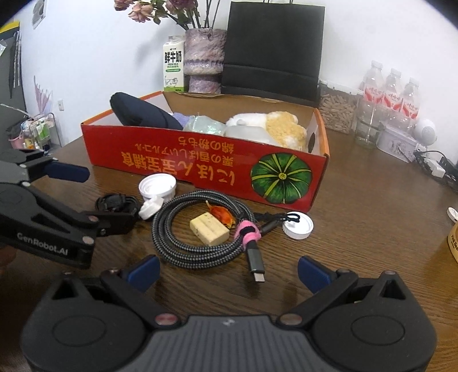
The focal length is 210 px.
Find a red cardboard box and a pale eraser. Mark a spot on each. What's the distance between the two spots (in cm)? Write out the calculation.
Red cardboard box: pixel (206, 169), depth: about 22.1 cm
Pale eraser: pixel (209, 229), depth: about 18.0 cm
Gap in the image plane: about 5.9 cm
Depth gap = 22.1 - 18.0 = 4.1 cm
Distance = sqrt(gap in the image plane^2 + depth gap^2) = sqrt(5.9^2 + 4.1^2) = 7.2 cm
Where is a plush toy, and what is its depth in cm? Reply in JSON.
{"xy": [275, 126], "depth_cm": 29.5}
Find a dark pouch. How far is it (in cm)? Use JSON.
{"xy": [140, 114], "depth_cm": 22.7}
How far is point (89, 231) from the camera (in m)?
0.115
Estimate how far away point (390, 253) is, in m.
0.177
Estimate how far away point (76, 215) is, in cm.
11.1
